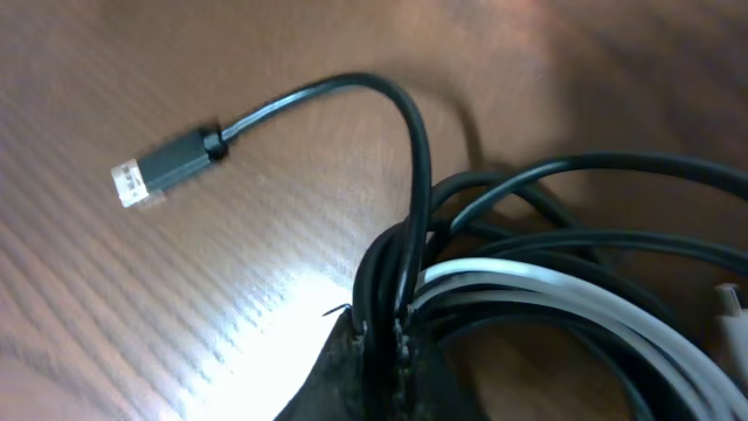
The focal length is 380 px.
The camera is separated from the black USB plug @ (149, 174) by 13.7 centimeters.
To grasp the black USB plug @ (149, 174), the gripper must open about 1.5 centimeters.
